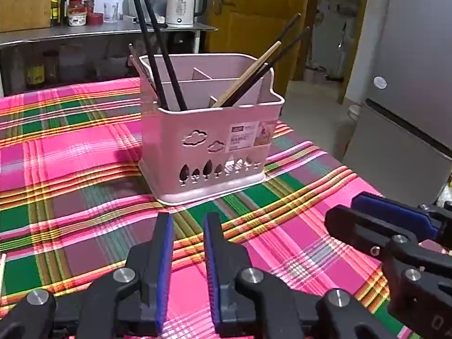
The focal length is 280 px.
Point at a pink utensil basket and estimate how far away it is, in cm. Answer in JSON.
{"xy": [200, 153], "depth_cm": 29.0}
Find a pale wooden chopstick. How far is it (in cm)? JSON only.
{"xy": [264, 58], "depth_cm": 23.7}
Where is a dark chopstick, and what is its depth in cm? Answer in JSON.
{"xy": [175, 87], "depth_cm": 26.9}
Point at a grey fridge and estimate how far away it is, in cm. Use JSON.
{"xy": [401, 161], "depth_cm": 90.2}
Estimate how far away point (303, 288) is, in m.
0.223
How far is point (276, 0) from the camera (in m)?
1.654
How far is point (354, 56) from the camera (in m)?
2.580
